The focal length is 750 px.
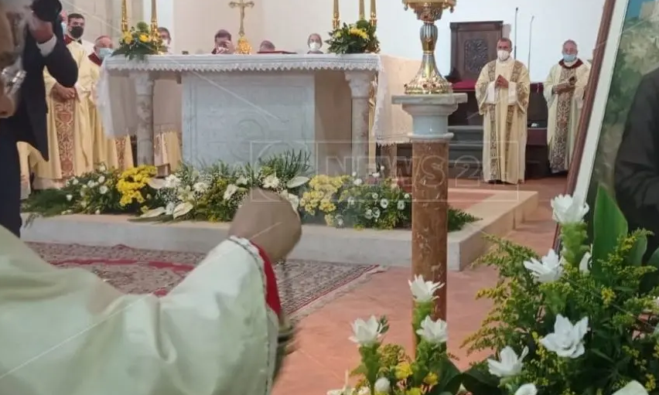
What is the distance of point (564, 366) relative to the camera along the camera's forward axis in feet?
3.92

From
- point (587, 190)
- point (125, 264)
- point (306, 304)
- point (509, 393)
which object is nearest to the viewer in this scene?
point (509, 393)

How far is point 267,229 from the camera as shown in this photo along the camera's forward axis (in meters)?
1.03

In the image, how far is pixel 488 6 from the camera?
1034 centimetres

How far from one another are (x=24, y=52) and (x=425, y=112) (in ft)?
4.13

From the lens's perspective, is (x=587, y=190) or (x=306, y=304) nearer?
(x=587, y=190)

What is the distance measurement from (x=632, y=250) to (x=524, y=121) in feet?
24.9

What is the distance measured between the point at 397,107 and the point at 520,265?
414cm

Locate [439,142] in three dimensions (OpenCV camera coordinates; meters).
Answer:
(0.32, -0.16, 2.18)

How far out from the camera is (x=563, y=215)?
129 cm

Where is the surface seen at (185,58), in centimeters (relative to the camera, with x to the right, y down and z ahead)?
(-97, -94, 508)

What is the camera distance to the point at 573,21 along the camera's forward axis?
9.97 meters

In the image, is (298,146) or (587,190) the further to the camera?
(298,146)

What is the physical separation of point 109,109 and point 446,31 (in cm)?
626

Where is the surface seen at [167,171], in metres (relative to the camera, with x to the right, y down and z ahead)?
(-1.19, -0.19, 5.59)

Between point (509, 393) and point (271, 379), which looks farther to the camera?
point (509, 393)

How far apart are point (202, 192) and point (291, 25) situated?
7.68 m

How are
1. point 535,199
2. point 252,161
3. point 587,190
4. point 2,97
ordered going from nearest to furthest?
point 2,97 → point 587,190 → point 252,161 → point 535,199

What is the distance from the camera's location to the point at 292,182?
383 centimetres

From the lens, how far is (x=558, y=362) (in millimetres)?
1196

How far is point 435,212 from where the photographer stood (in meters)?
2.22

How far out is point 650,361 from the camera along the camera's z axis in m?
1.22

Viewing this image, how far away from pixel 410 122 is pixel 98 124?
2870 mm
